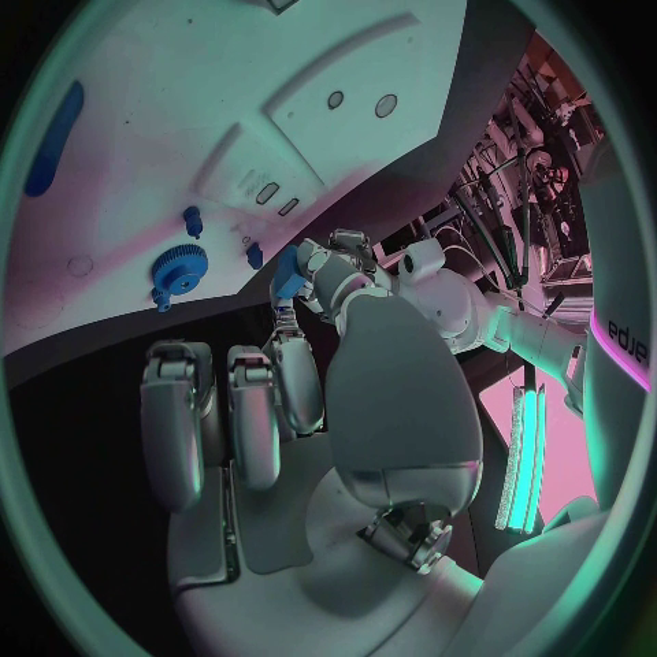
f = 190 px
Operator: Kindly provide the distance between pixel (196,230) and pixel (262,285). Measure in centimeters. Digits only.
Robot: 27.1
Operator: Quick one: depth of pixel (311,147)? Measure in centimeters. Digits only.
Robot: 11.9
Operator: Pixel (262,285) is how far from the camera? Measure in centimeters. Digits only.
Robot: 38.6
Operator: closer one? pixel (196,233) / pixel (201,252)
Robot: pixel (196,233)
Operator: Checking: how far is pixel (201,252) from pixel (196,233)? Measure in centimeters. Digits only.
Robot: 4.6
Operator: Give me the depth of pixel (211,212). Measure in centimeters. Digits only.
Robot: 13.2
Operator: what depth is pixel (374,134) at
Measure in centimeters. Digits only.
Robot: 13.3
